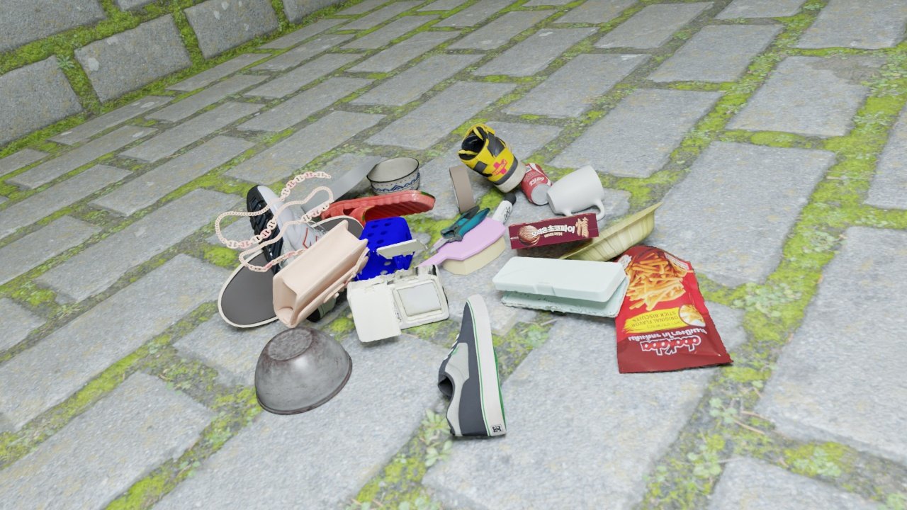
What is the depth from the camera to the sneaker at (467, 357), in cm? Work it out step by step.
Opposite edges: (468, 297), (489, 437)
Real size across the line of sight ≈ 18.7 cm
Apparent size = √((489 - 468)² + (437 - 297)²) = 142 px
Focal length ≈ 650 px
Depth = focal length · real size / apparent size = 650 · 18.7 / 142 = 85.6 cm
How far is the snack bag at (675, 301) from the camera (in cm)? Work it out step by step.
Opposite edges: (652, 246), (652, 372)
Real size across the line of sight ≈ 17.3 cm
Apparent size = 372 - 246 = 126 px
Depth = focal length · real size / apparent size = 650 · 17.3 / 126 = 89.2 cm
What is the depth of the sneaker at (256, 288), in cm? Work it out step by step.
Opposite edges: (341, 216), (236, 327)
Real size across the line of sight ≈ 27.4 cm
Apparent size = √((341 - 236)² + (327 - 216)²) = 153 px
Depth = focal length · real size / apparent size = 650 · 27.4 / 153 = 116.4 cm
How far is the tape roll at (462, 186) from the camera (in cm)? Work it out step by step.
Opposite edges: (456, 165), (468, 210)
Real size across the line of sight ≈ 9.1 cm
Apparent size = √((468 - 456)² + (210 - 165)²) = 47 px
Depth = focal length · real size / apparent size = 650 · 9.1 / 47 = 125.9 cm
